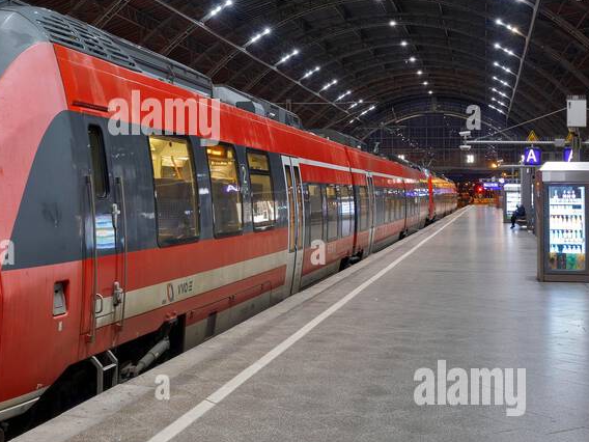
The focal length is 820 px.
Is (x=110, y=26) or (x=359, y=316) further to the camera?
(x=110, y=26)

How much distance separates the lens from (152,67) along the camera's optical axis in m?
8.59

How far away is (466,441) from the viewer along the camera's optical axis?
5.78 m

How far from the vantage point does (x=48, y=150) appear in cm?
569

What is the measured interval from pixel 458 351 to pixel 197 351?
8.93 feet

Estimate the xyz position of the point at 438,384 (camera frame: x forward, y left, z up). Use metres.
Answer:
(7.41, -1.18, -1.38)

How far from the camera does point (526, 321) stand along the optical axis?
11.4 metres

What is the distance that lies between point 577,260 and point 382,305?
553cm

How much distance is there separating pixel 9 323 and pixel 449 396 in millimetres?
3638

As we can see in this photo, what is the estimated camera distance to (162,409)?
6.17 meters

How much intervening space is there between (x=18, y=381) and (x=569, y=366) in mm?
5413

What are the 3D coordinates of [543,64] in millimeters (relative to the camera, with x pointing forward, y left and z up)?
(55894, -15800, 10177)

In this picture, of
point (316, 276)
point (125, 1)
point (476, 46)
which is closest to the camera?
point (316, 276)

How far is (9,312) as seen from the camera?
16.6 ft

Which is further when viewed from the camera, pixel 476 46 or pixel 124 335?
pixel 476 46

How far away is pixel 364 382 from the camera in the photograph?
742 cm

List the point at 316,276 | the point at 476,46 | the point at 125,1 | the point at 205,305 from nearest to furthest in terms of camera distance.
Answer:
the point at 205,305 → the point at 316,276 → the point at 125,1 → the point at 476,46

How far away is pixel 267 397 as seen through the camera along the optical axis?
6683 mm

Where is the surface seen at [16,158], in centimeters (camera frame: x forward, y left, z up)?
(533, 187, 42)

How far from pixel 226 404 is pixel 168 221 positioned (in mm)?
2170

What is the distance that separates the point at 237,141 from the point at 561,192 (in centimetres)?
783

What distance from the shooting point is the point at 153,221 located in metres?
7.55

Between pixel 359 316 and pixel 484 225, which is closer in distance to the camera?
pixel 359 316
